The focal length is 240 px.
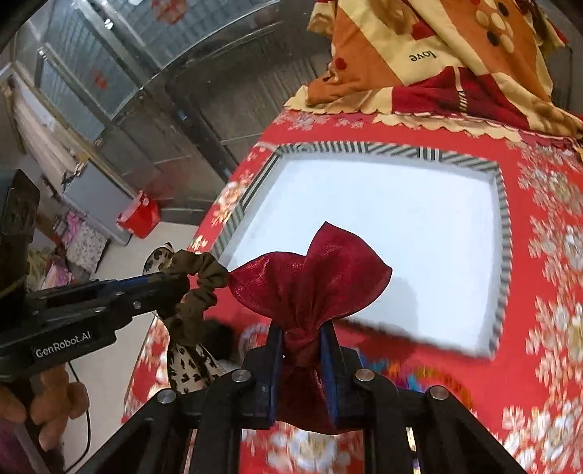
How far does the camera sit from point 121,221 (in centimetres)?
205.1

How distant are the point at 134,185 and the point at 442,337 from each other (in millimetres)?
2701

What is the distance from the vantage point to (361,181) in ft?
1.033

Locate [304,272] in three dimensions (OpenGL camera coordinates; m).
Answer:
(0.006, -0.017, -0.116)

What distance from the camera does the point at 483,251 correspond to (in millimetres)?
198

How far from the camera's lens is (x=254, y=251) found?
1.052ft

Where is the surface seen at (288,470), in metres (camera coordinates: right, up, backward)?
(-0.004, -0.222, -0.154)

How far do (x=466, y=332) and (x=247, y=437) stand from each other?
0.243 metres

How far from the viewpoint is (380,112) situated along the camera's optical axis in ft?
1.298

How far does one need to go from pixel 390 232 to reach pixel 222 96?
3.110 ft

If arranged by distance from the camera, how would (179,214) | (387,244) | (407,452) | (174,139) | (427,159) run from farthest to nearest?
1. (179,214)
2. (174,139)
3. (427,159)
4. (387,244)
5. (407,452)

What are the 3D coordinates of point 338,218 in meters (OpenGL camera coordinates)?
(0.057, 0.023, -0.296)

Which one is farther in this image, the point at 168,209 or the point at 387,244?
the point at 168,209

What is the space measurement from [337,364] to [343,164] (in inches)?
12.44

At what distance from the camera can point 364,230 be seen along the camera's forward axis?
27.1 centimetres

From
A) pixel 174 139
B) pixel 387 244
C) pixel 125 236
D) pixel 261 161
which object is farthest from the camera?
pixel 125 236

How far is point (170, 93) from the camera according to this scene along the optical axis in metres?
0.916

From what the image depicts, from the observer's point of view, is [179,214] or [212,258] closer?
[212,258]

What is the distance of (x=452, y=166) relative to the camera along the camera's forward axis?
0.835 ft

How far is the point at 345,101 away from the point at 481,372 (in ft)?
1.635

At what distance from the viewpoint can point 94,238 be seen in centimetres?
240.0

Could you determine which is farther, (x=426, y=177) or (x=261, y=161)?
(x=261, y=161)

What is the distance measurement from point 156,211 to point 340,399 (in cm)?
258.6
